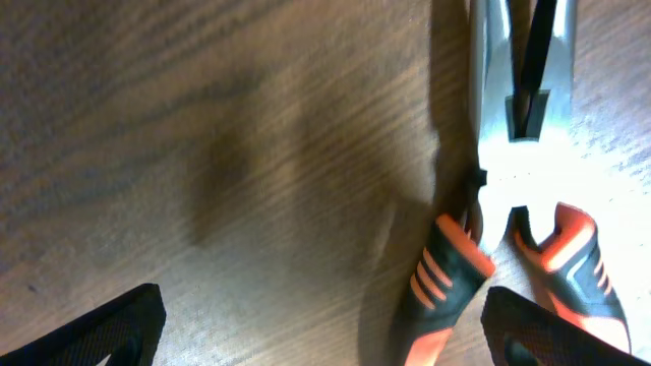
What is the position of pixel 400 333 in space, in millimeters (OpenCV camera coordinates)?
(24, 48, 103)

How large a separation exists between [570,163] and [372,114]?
0.058 meters

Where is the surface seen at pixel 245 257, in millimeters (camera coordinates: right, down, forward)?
(-25, 25, 109)

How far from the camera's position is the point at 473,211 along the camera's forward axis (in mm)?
88

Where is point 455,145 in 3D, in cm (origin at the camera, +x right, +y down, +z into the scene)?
(3.7, -1.0, 9.3)

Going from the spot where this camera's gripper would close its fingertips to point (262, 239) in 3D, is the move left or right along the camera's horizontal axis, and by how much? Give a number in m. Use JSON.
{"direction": "left", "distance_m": 0.019}

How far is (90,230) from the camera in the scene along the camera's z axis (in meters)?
0.109

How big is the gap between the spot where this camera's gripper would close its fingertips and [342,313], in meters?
0.024

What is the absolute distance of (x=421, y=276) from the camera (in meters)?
0.096

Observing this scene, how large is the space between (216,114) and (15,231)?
8.4cm

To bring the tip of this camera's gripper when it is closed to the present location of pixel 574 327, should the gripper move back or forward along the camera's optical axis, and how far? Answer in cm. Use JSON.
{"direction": "back", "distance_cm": 2.6}

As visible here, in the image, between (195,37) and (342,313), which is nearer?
(195,37)

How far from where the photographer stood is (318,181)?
98 mm

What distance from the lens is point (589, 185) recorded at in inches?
3.71

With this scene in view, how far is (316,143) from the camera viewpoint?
0.094m

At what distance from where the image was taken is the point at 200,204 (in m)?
0.103

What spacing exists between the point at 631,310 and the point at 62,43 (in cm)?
19.0

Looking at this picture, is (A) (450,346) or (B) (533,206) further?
(A) (450,346)

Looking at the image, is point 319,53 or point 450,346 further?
point 450,346

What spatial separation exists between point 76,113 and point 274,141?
0.058 meters

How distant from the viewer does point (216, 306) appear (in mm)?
117

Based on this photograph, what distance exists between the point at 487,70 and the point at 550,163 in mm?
29

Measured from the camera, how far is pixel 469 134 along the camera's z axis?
0.297ft

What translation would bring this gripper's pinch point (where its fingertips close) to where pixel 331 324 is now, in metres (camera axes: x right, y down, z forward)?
(0.003, 0.016, 0.022)

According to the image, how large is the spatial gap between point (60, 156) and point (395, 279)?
11.2 centimetres
